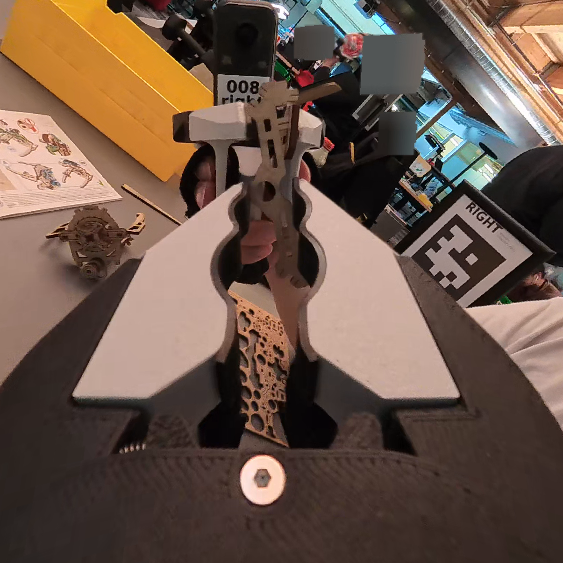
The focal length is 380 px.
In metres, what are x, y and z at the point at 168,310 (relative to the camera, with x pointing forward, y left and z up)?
(0.082, 0.024, -0.005)

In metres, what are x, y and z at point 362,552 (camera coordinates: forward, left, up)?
(0.050, -0.009, -0.031)

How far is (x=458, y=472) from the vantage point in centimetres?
6.0

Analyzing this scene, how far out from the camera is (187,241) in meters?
0.100

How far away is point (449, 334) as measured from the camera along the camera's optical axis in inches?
3.10

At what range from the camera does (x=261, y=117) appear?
127 mm

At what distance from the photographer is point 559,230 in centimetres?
106.9

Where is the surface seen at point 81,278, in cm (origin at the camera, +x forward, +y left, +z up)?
(32.9, 17.5, 0.7)

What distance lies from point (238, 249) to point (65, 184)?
0.360 metres

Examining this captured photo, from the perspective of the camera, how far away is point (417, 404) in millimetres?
68

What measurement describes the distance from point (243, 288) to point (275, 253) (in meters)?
0.249

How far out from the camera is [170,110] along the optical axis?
456 millimetres

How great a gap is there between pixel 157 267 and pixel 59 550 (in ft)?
0.182

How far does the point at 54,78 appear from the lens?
44.7cm

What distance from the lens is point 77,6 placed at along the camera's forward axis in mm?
504

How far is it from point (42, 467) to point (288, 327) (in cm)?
39.6
